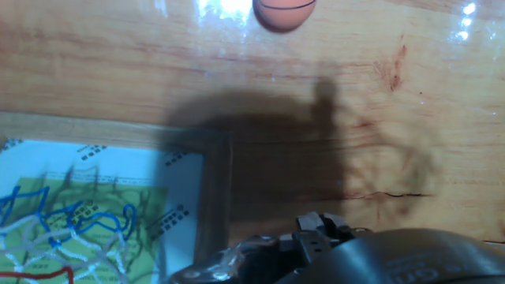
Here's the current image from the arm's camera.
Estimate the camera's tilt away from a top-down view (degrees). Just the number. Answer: 16
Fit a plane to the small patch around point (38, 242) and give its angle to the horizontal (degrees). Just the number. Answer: 55
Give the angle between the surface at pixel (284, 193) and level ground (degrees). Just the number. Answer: 0
